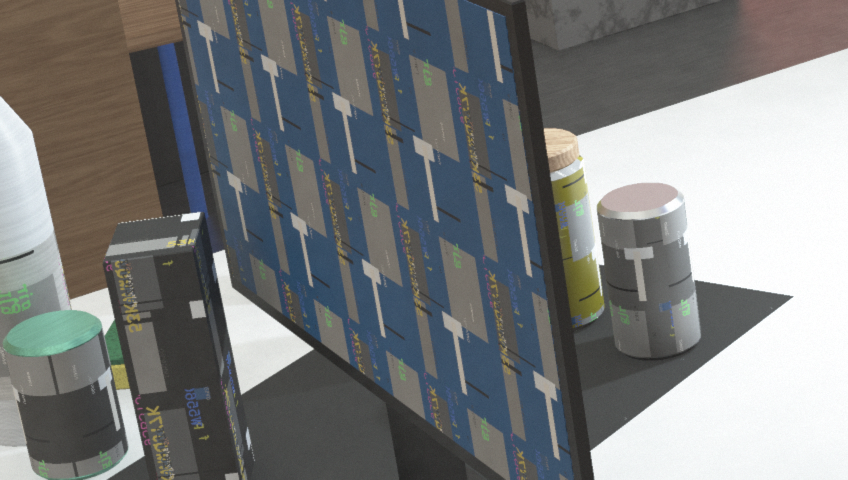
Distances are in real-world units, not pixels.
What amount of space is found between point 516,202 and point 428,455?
12.41 inches

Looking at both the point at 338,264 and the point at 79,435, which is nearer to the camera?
the point at 338,264

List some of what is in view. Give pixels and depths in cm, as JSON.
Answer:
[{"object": "box", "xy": [177, 350], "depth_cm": 176.2}]

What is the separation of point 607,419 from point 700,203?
1.331 feet

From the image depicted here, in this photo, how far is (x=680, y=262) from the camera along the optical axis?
1903mm

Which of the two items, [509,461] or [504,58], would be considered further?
[509,461]

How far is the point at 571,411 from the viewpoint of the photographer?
4.537ft

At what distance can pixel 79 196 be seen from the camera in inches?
131.81

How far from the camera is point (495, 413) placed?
1.480 meters

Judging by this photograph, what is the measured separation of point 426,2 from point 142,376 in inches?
19.00

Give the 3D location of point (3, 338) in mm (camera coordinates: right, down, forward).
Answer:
(-318, 74, 1927)

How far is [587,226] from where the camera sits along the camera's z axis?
6.486 ft

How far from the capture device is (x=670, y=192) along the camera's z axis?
1907 mm

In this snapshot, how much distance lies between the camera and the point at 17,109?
327.7 cm

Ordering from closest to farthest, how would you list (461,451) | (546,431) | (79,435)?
1. (546,431)
2. (461,451)
3. (79,435)

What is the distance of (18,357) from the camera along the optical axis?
73.08 inches

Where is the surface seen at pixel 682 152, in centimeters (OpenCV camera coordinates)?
(23.6, -8.0, 232.6)

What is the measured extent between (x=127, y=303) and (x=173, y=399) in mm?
78
